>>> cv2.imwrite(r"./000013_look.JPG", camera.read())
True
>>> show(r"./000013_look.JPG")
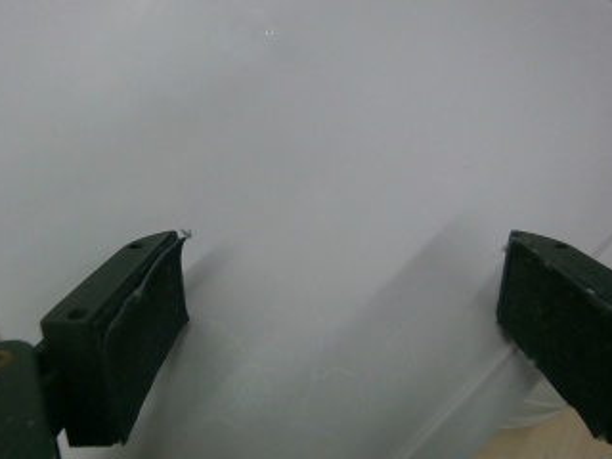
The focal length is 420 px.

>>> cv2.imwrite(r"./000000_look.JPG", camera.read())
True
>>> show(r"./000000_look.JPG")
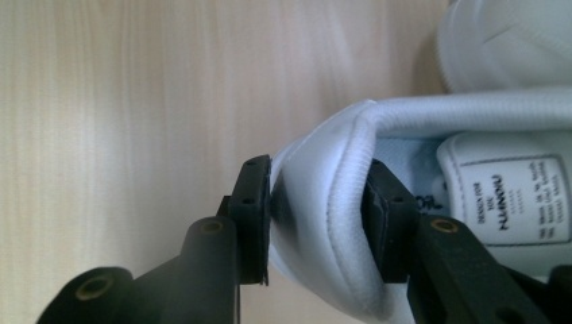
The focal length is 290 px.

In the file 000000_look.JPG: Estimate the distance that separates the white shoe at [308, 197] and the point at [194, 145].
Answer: Around 12.2 centimeters.
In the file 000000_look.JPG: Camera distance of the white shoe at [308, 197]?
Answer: Approximately 9.0 centimeters.
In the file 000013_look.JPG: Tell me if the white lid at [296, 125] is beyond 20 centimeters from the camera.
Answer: Nope.
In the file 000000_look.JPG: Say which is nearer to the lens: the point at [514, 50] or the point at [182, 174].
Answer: I'd say the point at [514, 50].
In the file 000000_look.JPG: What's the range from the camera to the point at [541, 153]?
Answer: The camera is 10.5 centimeters from the point at [541, 153].
